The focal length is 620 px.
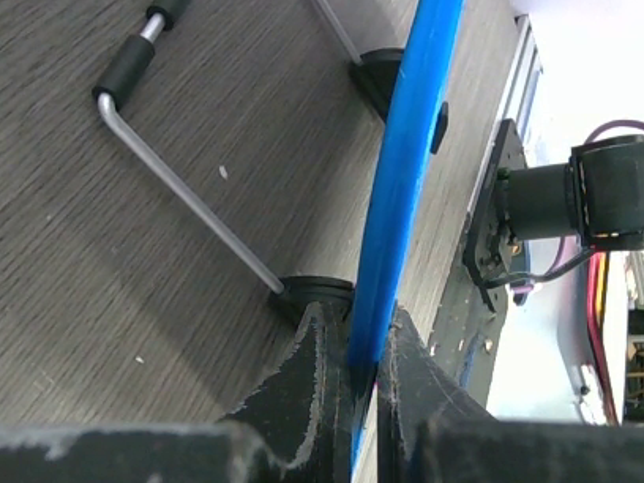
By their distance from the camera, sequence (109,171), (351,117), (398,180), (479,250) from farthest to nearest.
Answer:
1. (479,250)
2. (351,117)
3. (109,171)
4. (398,180)

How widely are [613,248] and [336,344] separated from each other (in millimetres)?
419

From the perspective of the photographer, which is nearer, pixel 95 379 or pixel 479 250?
pixel 95 379

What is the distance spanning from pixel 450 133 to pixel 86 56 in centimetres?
32.1

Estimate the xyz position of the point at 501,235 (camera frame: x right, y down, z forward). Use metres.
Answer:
(0.150, -0.005, 0.510)

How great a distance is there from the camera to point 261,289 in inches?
10.43

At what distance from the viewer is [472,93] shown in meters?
0.531

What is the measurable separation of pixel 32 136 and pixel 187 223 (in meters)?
0.063

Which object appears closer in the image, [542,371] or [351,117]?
[351,117]

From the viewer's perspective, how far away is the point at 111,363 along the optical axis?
0.200 metres

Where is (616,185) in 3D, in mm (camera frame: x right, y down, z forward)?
(222, -42, 450)

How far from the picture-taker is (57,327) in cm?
18.6

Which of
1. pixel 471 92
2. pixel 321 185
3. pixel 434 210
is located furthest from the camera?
pixel 471 92

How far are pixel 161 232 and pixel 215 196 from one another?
32 mm

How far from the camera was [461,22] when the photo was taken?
0.527 meters

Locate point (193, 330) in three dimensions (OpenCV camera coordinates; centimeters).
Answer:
(-4.7, 3.3, 23.1)

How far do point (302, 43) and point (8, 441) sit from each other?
29.6cm

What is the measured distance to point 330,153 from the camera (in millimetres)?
323

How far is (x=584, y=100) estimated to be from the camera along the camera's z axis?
783 mm

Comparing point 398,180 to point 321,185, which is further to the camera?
point 321,185

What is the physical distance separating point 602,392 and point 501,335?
0.401 meters

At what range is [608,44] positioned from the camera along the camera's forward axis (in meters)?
0.715

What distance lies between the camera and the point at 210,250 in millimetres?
242
